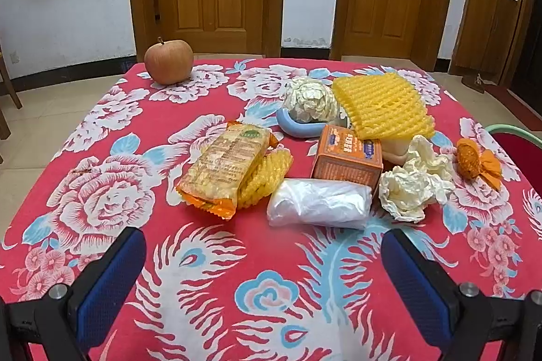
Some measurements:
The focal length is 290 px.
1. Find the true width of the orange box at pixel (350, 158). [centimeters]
approximately 4.8cm
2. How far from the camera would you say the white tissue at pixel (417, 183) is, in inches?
approximately 7.2in
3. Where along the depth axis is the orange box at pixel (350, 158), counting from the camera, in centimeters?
approximately 19.4cm
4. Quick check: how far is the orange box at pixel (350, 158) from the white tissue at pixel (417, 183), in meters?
approximately 0.054m
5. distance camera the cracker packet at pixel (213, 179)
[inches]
approximately 7.6in
